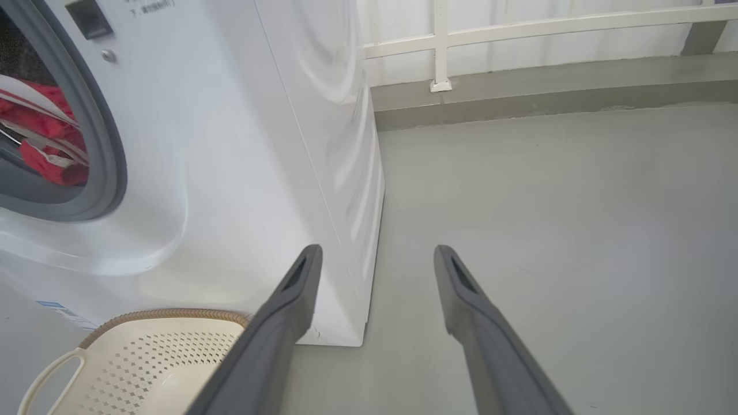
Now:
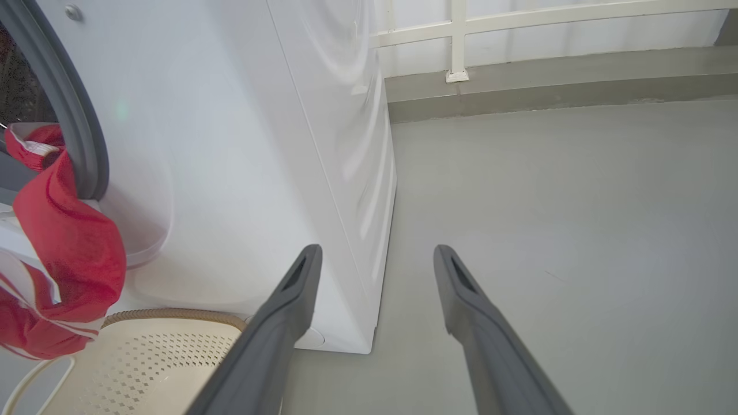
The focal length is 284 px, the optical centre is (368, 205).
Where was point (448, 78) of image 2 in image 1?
[433, 88]
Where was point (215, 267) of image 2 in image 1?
[221, 268]
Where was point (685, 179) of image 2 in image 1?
[648, 182]
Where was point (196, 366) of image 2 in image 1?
[199, 364]
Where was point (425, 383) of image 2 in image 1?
[411, 371]
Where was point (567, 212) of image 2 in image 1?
[541, 214]
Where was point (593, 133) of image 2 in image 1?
[567, 139]
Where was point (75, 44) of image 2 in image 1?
[106, 80]
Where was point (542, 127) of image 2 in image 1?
[520, 134]
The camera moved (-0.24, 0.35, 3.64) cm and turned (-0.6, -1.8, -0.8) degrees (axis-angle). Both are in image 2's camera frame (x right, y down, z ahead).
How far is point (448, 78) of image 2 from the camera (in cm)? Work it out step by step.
Same point in image 1: (433, 88)
Lens distortion: small
Corrected for the turn = (433, 88) rotated by (0.6, 1.8, 0.8) degrees = (444, 85)
Shift in y = 85 - 78 = 7 px, too small to triangulate
Depth by eye ~ 83.0 cm
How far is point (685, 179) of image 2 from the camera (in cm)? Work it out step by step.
Same point in image 1: (648, 182)
Lens distortion: too large to triangulate
Depth by eye ~ 49.5 cm
